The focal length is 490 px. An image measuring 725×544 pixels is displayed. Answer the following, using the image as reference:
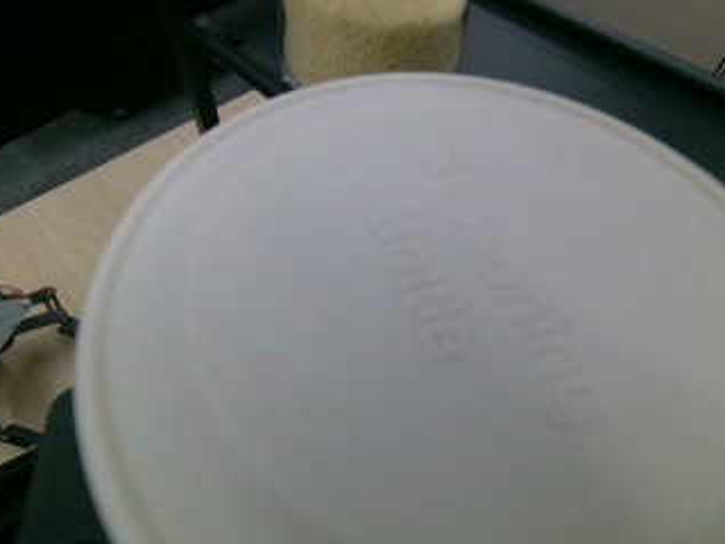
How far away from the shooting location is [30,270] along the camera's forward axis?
0.515 metres

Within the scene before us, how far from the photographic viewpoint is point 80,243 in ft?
1.764

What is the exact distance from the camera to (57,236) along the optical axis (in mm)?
540

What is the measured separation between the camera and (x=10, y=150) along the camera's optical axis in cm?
127.2

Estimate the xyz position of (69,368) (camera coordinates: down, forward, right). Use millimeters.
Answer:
(92, 452, -279)

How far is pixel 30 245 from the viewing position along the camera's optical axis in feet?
1.737

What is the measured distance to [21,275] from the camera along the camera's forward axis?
1.675 feet

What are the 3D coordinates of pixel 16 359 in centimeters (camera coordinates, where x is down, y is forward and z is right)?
(8.4, 45.4, -33.2)

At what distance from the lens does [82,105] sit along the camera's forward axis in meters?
1.244

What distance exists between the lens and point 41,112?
3.905 ft

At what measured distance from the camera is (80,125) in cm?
134.4
